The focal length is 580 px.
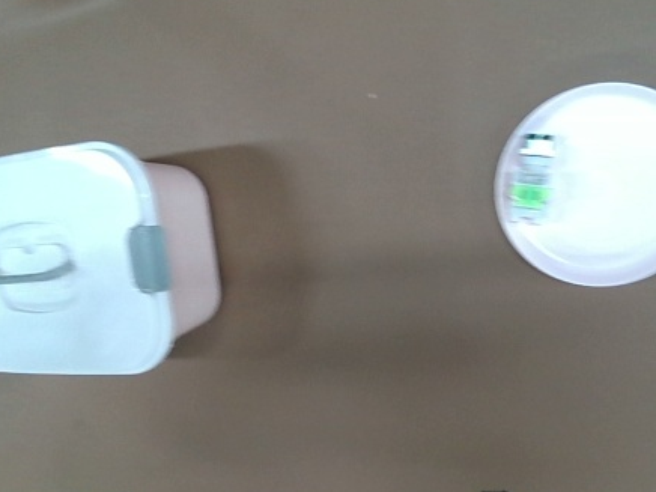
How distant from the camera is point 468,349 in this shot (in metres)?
0.610

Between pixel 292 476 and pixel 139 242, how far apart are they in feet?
1.171

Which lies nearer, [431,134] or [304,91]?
[431,134]

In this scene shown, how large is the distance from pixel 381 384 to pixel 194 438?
28.5 cm

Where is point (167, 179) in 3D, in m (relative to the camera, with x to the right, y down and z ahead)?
(-0.169, -0.069, 0.630)

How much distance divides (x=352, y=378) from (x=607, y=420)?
274 millimetres

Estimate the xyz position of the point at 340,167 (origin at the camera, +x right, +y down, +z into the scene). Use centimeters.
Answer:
(1.4, -8.4, 64.4)

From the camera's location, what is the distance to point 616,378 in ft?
1.819

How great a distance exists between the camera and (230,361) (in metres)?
0.733

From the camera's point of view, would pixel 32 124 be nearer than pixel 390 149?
No

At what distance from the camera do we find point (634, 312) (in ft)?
1.778

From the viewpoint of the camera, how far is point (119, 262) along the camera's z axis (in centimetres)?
58.3

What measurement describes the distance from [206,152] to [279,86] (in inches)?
4.74

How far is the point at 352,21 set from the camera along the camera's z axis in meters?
0.620

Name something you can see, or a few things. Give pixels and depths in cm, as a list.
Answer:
- box (44, 337): 64.2 cm

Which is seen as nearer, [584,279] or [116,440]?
[584,279]

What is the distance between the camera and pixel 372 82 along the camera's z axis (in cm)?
61.9

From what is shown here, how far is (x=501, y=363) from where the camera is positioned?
59.8 centimetres
